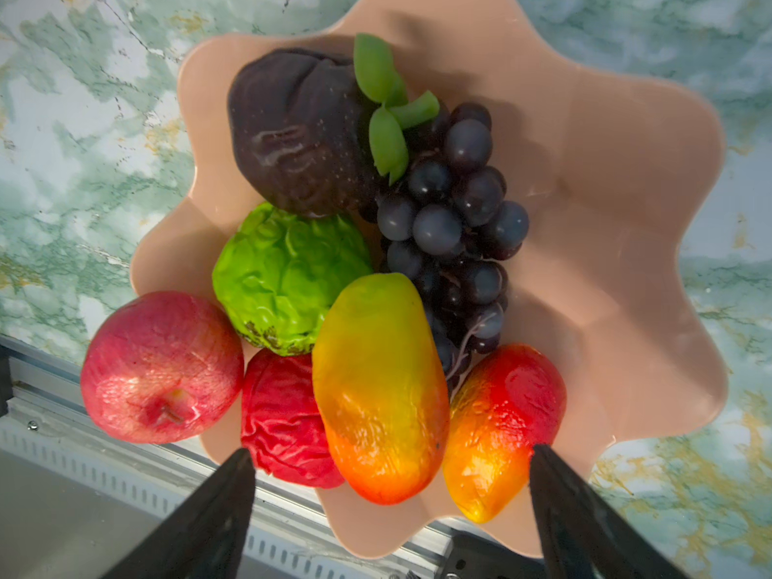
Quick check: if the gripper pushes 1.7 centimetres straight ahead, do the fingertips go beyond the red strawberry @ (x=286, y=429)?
Nope
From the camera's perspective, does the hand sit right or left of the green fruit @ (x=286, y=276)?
Right
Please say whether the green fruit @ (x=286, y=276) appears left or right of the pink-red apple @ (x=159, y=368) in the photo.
Right
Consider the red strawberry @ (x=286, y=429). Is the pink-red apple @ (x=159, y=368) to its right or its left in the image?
Left
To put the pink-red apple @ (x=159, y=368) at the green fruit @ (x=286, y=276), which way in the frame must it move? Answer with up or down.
Up
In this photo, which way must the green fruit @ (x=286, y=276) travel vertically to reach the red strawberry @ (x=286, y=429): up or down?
Down
